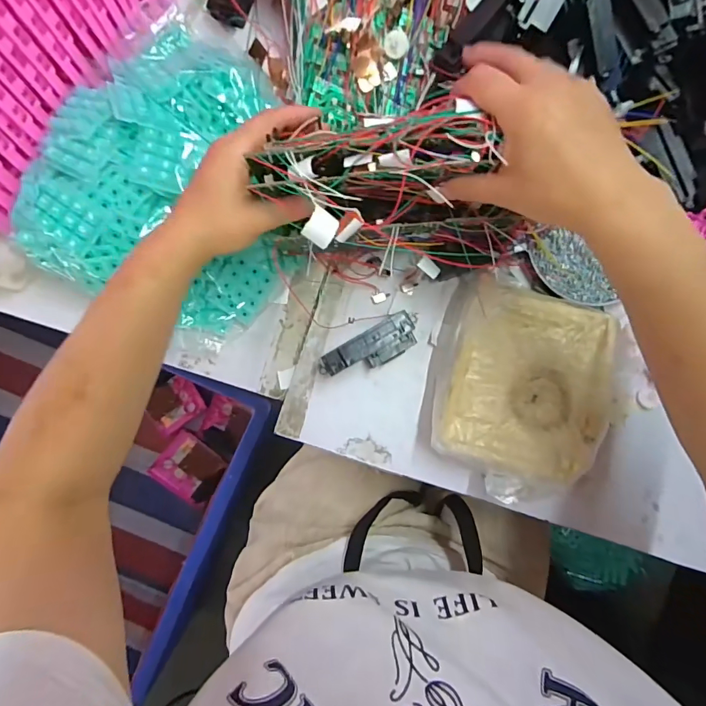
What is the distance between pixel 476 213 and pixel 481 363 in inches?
5.84

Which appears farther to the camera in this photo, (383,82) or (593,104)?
(383,82)

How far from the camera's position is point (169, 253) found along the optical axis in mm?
309

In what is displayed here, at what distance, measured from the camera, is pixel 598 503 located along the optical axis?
46.1cm

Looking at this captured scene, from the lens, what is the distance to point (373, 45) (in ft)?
1.366

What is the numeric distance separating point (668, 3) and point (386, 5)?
0.250 m

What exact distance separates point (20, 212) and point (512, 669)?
511 millimetres

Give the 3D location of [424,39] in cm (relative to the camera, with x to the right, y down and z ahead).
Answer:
(7.0, -30.9, 42.4)

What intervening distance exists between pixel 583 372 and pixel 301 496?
1.108 ft

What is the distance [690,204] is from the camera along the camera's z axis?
44.3 cm

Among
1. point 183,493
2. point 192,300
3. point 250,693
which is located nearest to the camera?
point 250,693

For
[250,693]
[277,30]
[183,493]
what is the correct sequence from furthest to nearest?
[183,493] > [277,30] > [250,693]

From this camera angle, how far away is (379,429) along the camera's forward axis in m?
0.452

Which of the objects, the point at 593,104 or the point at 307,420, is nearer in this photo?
the point at 593,104

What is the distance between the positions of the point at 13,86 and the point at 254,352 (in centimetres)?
29.6

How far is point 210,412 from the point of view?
42.64 inches

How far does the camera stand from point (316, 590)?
32.0cm

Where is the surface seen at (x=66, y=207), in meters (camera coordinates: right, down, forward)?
(-0.245, -0.124, 0.368)

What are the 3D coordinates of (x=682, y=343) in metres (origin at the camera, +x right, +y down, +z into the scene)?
(0.203, -0.006, 0.266)

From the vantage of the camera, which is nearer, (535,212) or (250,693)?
(250,693)

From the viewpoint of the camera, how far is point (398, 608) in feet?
1.034

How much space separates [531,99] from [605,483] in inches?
15.42

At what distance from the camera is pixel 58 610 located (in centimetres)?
26.8
